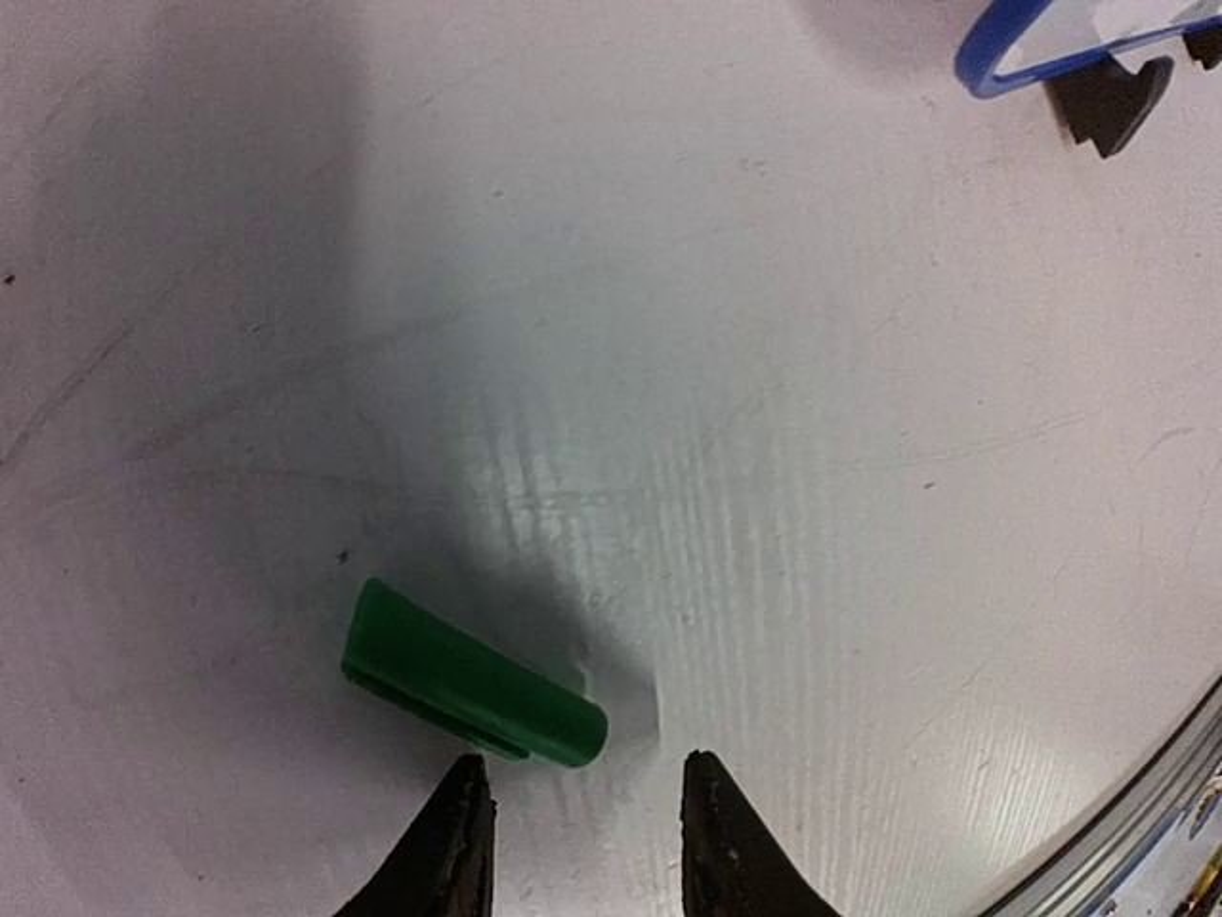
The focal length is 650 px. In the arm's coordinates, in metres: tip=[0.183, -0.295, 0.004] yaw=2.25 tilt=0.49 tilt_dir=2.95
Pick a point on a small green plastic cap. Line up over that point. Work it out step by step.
Small green plastic cap: at (468, 677)
Where the gripper would land: (593, 771)
Error right in the image ≈ -0.018 m
Error up in the image ≈ 0.022 m
Image right, in the arm's axes = (cos(yaw), sin(yaw)) = (cos(2.25), sin(2.25)) = (-0.628, 0.778)
Image up, in the arm's axes = (-sin(yaw), cos(yaw)) = (-0.778, -0.628)
Move = error right × image right + error up × image up = -0.018 × (-0.628, 0.778) + 0.022 × (-0.778, -0.628) = (-0.006, -0.028) m
New position = tip + move = (0.183, -0.295) + (-0.006, -0.028) = (0.177, -0.323) m
Distance to move = √((-0.006)² + (-0.028)²) = 0.029 m
Lined up before moving (within 0.02 m)? 0.029 ≥ 0.02, so no
